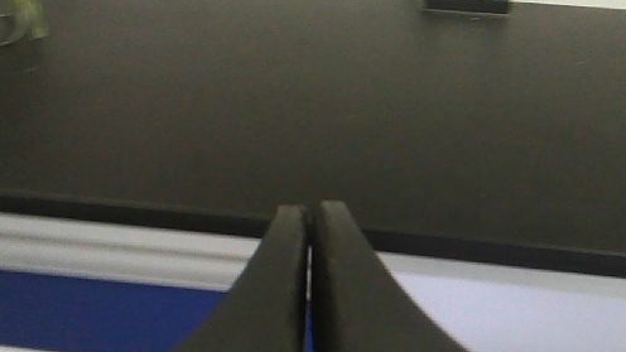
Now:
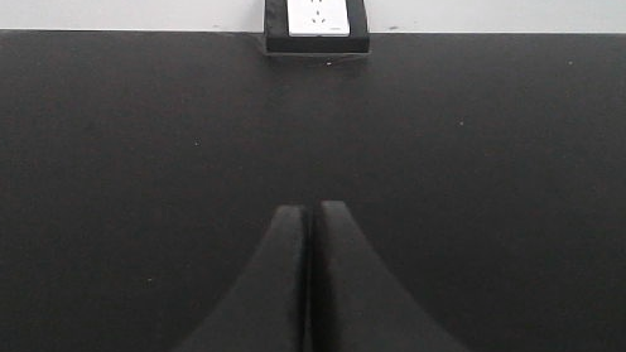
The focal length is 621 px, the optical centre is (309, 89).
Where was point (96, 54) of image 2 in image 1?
[297, 0]
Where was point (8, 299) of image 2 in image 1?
[269, 115]
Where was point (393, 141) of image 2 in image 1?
[523, 69]
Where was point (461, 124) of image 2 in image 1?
[581, 64]
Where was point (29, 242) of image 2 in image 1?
[275, 92]
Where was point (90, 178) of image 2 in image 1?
[306, 67]
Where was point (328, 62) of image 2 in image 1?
[474, 19]
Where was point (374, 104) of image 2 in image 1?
[511, 46]
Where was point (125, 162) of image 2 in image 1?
[327, 61]
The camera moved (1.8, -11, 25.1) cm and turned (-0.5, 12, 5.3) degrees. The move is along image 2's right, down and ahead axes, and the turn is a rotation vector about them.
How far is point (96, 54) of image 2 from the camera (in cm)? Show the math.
In image 1: (297, 0)
Lens distortion: small
Corrected for the turn = (297, 0) rotated by (0.5, -12, -5.3) degrees = (156, 0)
Shift in x = 156 − 96 = 60 px
Pixels from centre = 156 − 309 = -153 px
Depth = (focal length × move right − pixels from centre × move ahead) / shift = (621 × 1.8 − (-153) × 25.1) / 60 = (1117.8 − (-3840.3)) / 60 = 4958.1 / 60 = 82.6 cm
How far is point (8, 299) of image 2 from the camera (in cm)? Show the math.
In image 1: (269, 115)
Lens distortion: small
Corrected for the turn = (269, 115) rotated by (0.5, -12, -5.3) degrees = (137, 120)
Shift in y = 120 − 299 = -179 px
Pixels from centre = 120 − 89 = 31 px
Depth = (focal length × move down − pixels from centre × move ahead) / shift = (621 × (-11) − 31 × 25.1) / (-179) = (-6831 − 778.1) / (-179) = -7609.1 / (-179) = 42.5 cm
